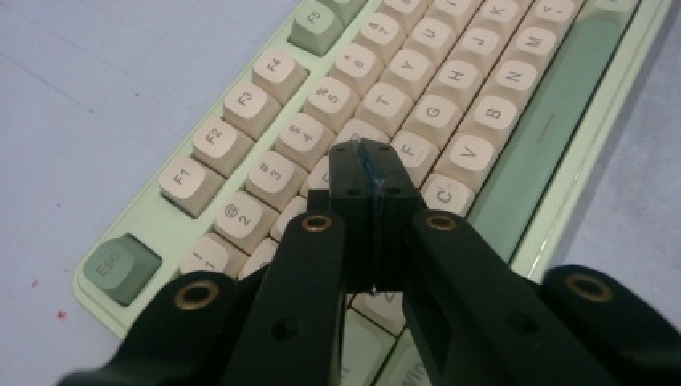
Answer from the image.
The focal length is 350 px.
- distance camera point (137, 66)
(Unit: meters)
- 0.209 m
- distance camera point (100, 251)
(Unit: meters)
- 0.118 m
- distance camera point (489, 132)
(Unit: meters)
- 0.125 m
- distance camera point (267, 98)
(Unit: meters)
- 0.136 m
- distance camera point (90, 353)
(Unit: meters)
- 0.145 m
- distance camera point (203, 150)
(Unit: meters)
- 0.129 m
